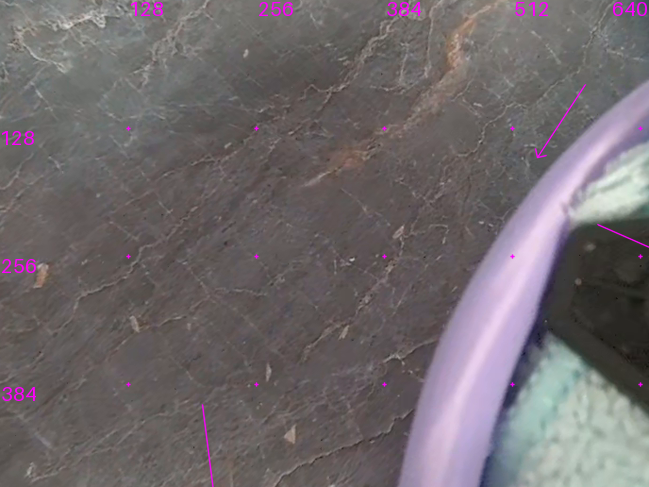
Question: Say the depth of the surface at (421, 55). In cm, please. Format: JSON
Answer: {"result_cm": 30.2}

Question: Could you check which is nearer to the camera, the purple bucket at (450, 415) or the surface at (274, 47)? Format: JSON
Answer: {"result": "purple bucket at (450, 415)"}

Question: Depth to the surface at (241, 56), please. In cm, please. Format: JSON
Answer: {"result_cm": 29.5}

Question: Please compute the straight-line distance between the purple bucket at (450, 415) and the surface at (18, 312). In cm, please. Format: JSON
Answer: {"result_cm": 21.8}

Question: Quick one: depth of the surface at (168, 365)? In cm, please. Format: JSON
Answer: {"result_cm": 25.7}

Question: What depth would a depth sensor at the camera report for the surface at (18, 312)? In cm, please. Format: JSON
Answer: {"result_cm": 25.9}

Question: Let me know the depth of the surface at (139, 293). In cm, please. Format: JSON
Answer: {"result_cm": 26.4}

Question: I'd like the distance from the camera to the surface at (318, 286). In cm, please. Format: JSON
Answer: {"result_cm": 26.9}

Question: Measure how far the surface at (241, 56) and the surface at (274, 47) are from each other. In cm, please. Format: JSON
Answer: {"result_cm": 1.6}

